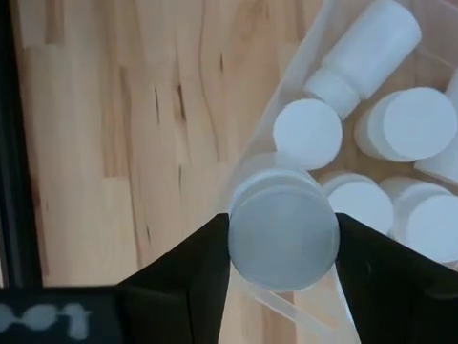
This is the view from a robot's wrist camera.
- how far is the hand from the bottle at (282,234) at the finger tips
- 0.013 meters
